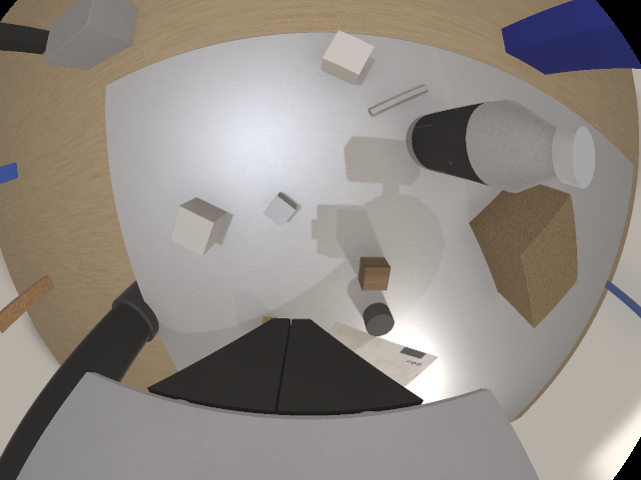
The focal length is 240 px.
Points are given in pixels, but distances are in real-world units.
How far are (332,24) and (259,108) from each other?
43.16 inches

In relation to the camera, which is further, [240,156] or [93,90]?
[93,90]

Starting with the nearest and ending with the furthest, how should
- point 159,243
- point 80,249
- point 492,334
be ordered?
1. point 159,243
2. point 492,334
3. point 80,249

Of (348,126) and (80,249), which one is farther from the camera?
(80,249)

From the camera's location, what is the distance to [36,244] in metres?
1.098

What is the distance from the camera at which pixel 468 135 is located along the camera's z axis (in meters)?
0.119

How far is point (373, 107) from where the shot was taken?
0.666ft

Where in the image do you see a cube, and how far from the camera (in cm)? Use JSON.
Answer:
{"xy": [373, 273], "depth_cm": 24.3}

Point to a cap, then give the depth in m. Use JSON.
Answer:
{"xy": [377, 319], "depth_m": 0.271}

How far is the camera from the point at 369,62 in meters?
0.191

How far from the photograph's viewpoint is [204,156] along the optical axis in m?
0.219

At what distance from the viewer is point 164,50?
780 mm

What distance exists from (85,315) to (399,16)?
3.297 metres

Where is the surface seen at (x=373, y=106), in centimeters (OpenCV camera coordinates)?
(5.3, -13.0, 20.4)

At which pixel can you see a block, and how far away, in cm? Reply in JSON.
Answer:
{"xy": [198, 226], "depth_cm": 20.5}

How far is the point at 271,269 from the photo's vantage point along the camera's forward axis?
0.269m

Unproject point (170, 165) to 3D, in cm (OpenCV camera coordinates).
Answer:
(-16.5, -8.5, 21.8)

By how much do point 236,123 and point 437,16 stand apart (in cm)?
142.6

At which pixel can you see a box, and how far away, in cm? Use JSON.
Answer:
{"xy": [529, 247], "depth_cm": 16.5}

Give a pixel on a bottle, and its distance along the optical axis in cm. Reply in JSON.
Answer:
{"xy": [501, 147], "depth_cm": 9.8}

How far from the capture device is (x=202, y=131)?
209 mm

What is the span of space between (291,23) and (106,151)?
1.251m
